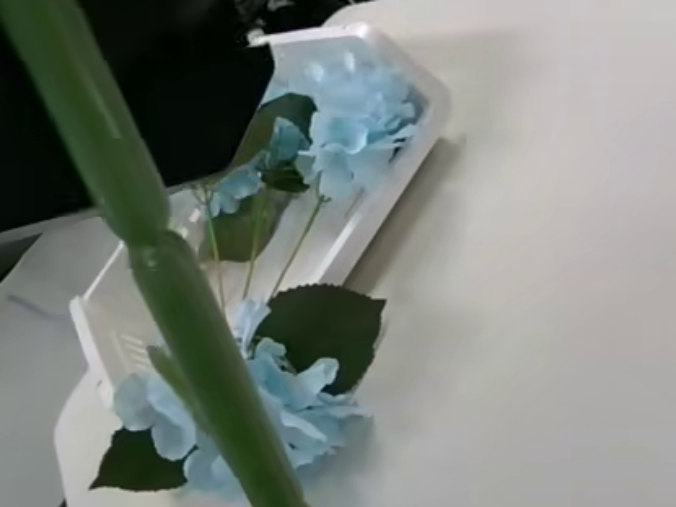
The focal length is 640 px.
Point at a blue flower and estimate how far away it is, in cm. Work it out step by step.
Pixel: (152, 403)
Edges: (122, 382), (189, 449)
Span in the image = sqrt((189 - 122)**2 + (449 - 382)**2) = 95 px
Real span ~ 6.0 cm
Depth = focal length * real span / span in the image = 640 * 6.0 / 95 = 40.4 cm
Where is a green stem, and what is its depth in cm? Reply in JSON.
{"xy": [310, 225], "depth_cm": 63.2}
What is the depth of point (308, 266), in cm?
59.4
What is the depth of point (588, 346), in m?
0.351
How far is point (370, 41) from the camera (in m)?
0.510
